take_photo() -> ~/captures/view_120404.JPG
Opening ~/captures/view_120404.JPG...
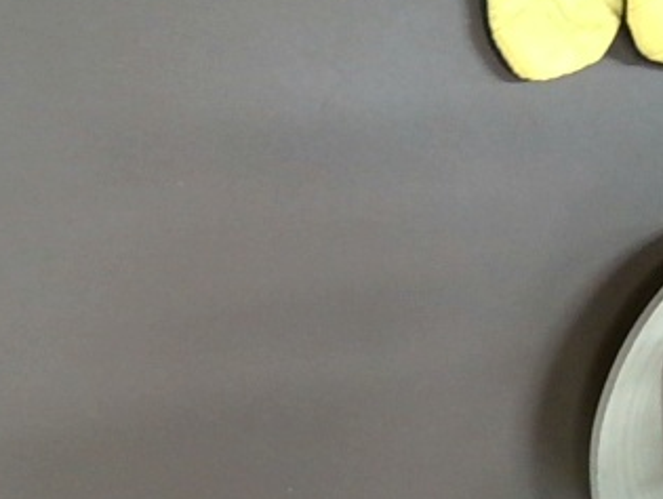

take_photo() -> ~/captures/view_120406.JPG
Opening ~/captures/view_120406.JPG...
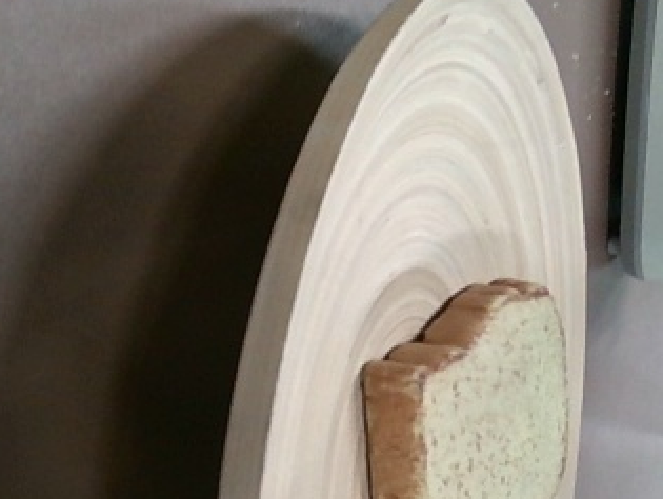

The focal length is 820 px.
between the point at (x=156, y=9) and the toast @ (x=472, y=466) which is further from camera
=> The toast @ (x=472, y=466) is more distant.
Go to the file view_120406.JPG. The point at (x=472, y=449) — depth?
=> Somewhere near 10.4 inches.
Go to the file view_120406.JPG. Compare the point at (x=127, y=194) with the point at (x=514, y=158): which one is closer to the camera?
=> The point at (x=127, y=194) is the nearer one.
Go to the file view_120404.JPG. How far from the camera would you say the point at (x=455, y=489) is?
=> Roughly 21.8 inches from the viewpoint.
